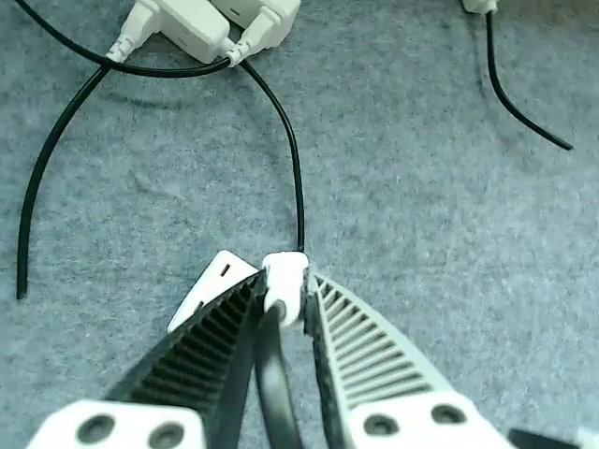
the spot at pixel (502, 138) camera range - 319 millimetres
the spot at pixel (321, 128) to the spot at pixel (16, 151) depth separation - 57 millimetres
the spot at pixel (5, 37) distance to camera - 226 millimetres
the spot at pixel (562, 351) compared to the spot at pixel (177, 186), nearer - the spot at pixel (177, 186)
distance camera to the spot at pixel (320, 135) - 271 millimetres
